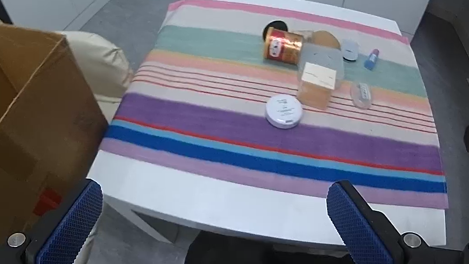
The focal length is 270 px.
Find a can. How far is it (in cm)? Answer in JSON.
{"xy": [282, 46], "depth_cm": 43.0}
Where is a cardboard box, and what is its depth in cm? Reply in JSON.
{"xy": [7, 122], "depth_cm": 20.9}
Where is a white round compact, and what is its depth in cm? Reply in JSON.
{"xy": [282, 111], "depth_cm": 38.2}
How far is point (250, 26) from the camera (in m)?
0.540
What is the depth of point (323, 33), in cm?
49.2
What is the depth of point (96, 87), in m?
0.476
